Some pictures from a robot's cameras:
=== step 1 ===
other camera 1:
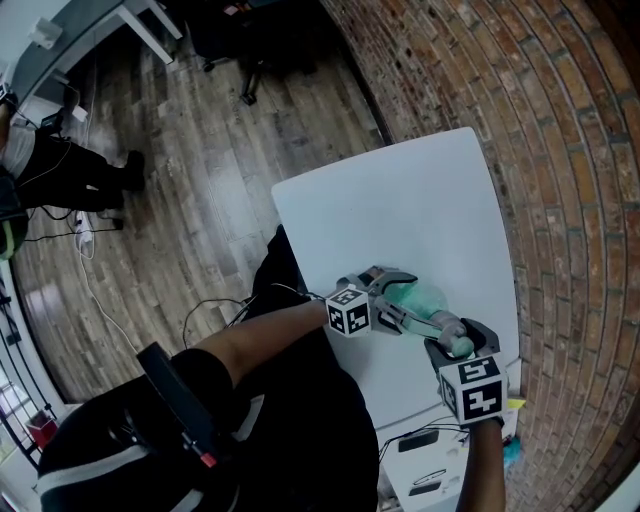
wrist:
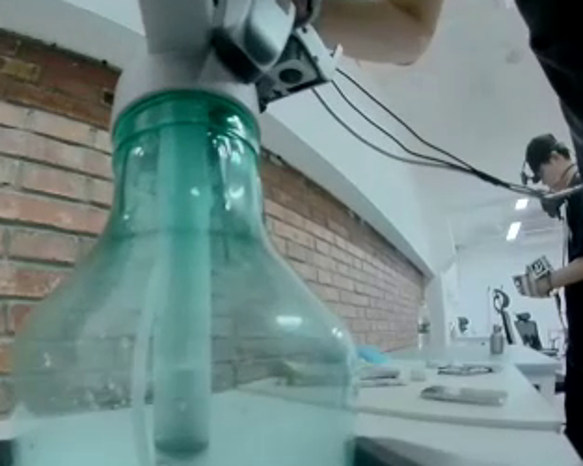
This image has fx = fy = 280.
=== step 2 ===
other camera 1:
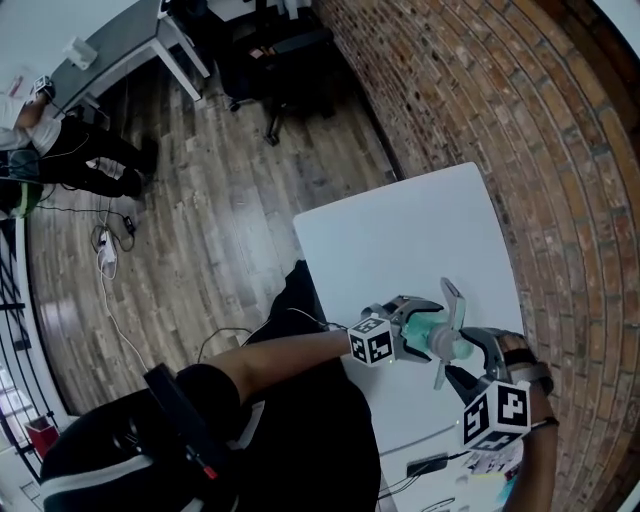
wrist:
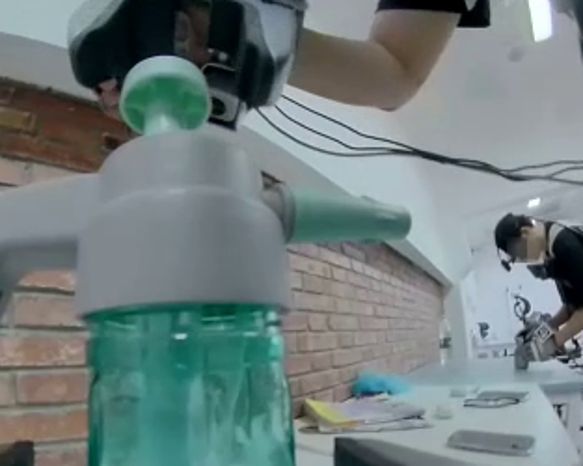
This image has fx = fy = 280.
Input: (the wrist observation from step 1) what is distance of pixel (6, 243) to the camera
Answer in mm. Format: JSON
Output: {"value_mm": 277}
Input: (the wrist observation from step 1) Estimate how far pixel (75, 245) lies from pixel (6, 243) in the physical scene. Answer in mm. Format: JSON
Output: {"value_mm": 112}
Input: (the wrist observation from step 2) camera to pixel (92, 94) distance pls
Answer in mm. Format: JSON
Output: {"value_mm": 437}
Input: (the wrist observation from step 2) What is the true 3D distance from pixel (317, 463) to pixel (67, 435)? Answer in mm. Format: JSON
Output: {"value_mm": 423}
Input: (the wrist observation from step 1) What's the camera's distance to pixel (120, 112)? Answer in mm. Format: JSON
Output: {"value_mm": 94}
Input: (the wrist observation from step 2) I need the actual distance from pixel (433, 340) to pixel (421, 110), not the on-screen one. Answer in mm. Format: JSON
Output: {"value_mm": 1839}
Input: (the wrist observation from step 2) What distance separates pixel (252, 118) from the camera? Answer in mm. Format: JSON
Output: {"value_mm": 664}
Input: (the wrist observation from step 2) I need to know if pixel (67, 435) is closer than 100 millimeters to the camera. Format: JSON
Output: {"value": false}
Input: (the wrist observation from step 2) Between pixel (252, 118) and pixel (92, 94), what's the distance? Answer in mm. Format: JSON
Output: {"value_mm": 348}
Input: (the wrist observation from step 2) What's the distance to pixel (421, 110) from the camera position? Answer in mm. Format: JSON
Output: {"value_mm": 2469}
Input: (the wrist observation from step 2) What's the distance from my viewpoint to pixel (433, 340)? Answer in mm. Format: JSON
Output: {"value_mm": 2191}
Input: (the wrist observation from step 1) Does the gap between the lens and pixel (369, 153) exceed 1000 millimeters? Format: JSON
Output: {"value": true}
